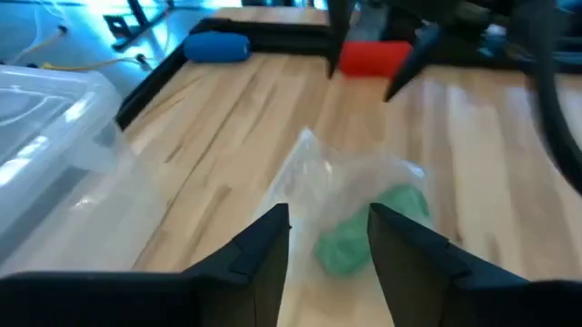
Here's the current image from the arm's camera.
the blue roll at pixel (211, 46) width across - 1.9 inches
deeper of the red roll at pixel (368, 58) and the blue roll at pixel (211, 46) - The blue roll
